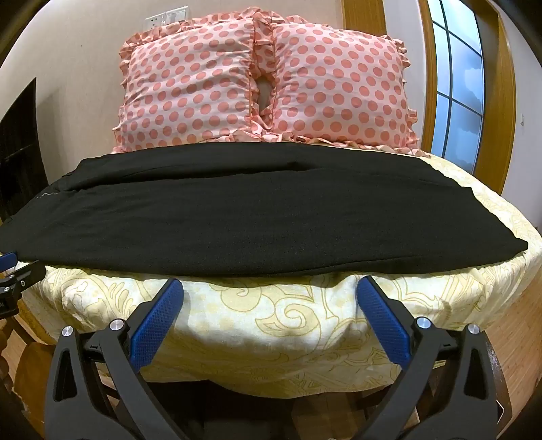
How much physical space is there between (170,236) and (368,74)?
558mm

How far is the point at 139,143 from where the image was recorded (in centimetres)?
48.1

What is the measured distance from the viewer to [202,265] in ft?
0.406

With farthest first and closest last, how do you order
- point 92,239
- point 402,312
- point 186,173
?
1. point 186,173
2. point 92,239
3. point 402,312

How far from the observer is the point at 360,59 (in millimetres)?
379

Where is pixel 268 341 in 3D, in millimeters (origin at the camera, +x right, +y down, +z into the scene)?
(-1, 62, 95)

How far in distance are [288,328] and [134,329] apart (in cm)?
7.4

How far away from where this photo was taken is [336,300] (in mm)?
108

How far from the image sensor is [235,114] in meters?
0.473

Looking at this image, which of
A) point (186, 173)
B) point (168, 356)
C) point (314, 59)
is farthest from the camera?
point (314, 59)

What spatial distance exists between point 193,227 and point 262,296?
8.5cm

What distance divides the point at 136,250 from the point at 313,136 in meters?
0.457

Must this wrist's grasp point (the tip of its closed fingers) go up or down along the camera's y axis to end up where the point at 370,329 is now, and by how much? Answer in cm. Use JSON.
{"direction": "down", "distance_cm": 2.4}

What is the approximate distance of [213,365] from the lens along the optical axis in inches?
4.16

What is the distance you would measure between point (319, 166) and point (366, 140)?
281mm

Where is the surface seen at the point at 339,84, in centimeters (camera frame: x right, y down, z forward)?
(16.6, -32.6, 40.5)

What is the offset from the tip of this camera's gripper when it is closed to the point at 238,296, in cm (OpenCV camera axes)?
(-1.9, 0.7, -1.7)

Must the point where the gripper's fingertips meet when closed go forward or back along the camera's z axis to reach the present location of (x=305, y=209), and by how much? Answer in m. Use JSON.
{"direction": "forward", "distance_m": 0.051}

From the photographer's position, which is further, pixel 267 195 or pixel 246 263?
pixel 267 195

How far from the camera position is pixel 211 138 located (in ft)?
1.577

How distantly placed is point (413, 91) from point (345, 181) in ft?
2.246

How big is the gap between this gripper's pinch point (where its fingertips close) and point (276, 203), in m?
0.080

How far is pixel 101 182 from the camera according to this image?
0.273 m

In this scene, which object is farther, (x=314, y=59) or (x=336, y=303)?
(x=314, y=59)

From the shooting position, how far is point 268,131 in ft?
1.674

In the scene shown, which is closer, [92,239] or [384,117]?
[92,239]

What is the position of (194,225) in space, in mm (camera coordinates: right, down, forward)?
(-62, 4, 164)
